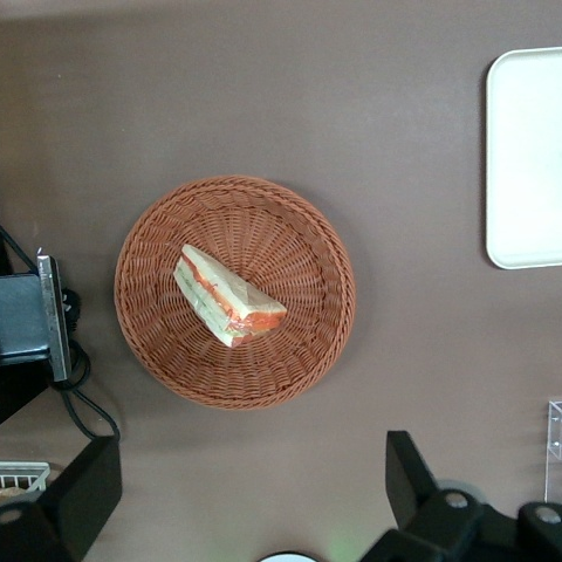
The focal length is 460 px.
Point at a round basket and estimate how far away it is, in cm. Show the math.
Position in the image: (289, 228)
Endpoints: (114, 292), (355, 292)
Span in pixels = 355 − 114 = 241 px
Physical span ≈ 29.3 cm
Depth = focal length × physical span ÷ span in pixels = 460 × 29.3 ÷ 241 = 55.9 cm
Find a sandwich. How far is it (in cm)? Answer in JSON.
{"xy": [226, 297], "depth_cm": 49.8}
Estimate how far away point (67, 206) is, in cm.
58.2
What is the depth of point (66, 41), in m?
0.538
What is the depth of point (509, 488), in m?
0.685
